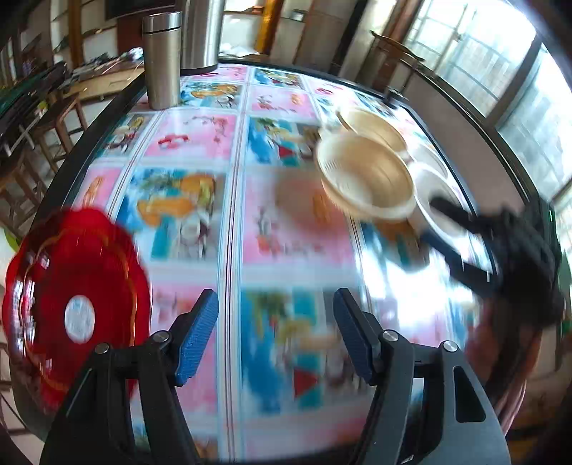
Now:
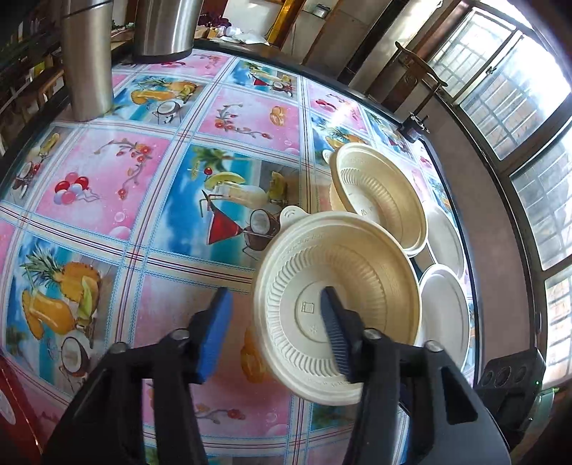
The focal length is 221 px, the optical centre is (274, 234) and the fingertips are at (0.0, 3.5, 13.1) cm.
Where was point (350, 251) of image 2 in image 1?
[361, 158]
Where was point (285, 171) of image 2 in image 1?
[312, 127]
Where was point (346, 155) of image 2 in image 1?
[346, 113]
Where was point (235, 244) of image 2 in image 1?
[295, 159]
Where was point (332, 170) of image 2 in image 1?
[340, 117]
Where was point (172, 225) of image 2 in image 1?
[255, 152]
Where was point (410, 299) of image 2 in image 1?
[404, 175]
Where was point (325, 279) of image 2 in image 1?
[351, 174]
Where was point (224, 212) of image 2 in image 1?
[283, 145]
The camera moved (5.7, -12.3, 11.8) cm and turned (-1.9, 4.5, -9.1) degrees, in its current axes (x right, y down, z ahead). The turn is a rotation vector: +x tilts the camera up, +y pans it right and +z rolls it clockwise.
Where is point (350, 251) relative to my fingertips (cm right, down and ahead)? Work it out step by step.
Match in image 1: (361, 158)
Lens distortion: too large to triangulate
Depth ≈ 18.0 cm
Right of the camera ≈ 6.4 cm
Down from the camera ≈ 1.4 cm
Offset = (right, down, depth) - fingertips = (6.4, 1.4, 18.0) - (0.0, 3.5, 13.1) = (6.4, -2.1, 4.9) cm
Between the fingers? no
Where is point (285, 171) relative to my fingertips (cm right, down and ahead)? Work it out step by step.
Match in image 1: (312, 127)
Lens distortion: too large to triangulate
Depth ≈ 24.0 cm
Right of the camera ≈ 1.3 cm
Down from the camera ≈ -7.1 cm
Offset = (right, down, depth) - fingertips = (1.3, -7.1, 24.0) - (0.0, 3.5, 13.1) = (1.3, -10.6, 10.9) cm
Between the fingers? no
